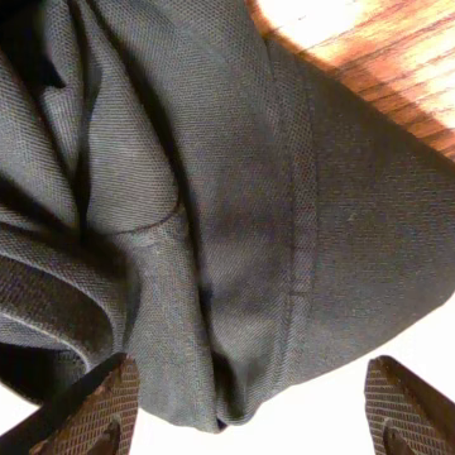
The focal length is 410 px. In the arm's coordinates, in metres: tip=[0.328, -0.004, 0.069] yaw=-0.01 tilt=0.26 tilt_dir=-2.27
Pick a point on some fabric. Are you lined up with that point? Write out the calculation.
Fabric: at (134, 194)
Spot straight below the gripper: (279, 229)
Error right in the image ≈ -0.048 m
Error up in the image ≈ 0.013 m
Image right, in the arm's axes = (cos(yaw), sin(yaw)) = (cos(-0.01), sin(-0.01)) = (1.000, -0.010)
Image up, in the arm's axes = (-sin(yaw), cos(yaw)) = (0.010, 1.000)
Move = error right * image right + error up * image up = -0.048 * (1.000, -0.010) + 0.013 * (0.010, 1.000) = (-0.048, 0.013) m
New position = tip + move = (0.328, -0.004) + (-0.048, 0.013) = (0.280, 0.009) m
Distance to move = sqrt((-0.048)^2 + 0.013^2) = 0.050 m
Lined up (within 0.02 m)? 0.050 >= 0.02, so no
